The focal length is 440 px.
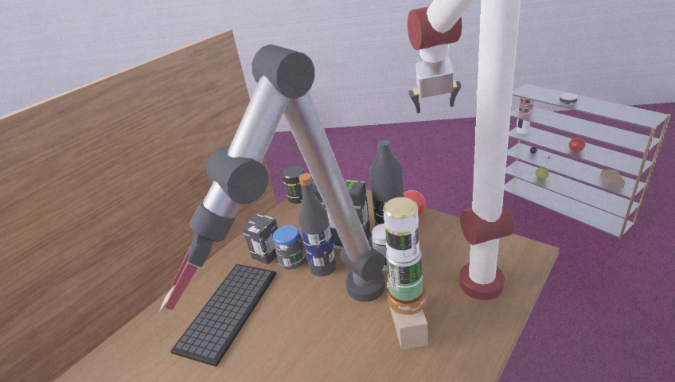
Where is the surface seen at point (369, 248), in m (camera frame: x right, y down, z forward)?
(0.077, 0.138, 1.055)

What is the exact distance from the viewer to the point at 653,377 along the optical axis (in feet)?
5.763

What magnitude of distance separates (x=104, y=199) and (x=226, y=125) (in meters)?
0.491

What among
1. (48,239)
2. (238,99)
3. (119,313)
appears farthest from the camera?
(238,99)

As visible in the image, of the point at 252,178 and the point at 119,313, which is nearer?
the point at 252,178

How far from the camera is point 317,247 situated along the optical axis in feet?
3.743

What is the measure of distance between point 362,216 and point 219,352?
0.492 meters

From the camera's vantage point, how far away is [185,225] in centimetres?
157.9

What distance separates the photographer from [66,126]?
1183 mm

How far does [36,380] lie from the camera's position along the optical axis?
129.3cm

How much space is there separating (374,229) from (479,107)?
17.55 inches

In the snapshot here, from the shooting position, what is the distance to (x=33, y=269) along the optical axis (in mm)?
1207

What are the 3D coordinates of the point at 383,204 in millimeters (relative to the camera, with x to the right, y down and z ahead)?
(124, 35, 1191)

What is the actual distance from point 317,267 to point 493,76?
66.2cm

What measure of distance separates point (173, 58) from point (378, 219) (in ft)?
2.662

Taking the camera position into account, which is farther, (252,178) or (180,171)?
(180,171)

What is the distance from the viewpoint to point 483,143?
0.861 metres

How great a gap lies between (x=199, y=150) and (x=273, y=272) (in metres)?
0.579

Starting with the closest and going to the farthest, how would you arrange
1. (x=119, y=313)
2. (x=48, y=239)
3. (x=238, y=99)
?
(x=48, y=239) < (x=119, y=313) < (x=238, y=99)

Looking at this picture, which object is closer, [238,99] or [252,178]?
[252,178]

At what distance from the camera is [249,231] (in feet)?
4.007

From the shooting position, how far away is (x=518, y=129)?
8.682 feet

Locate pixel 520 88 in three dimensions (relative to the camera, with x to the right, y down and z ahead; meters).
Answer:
(1.064, -0.593, 2.559)
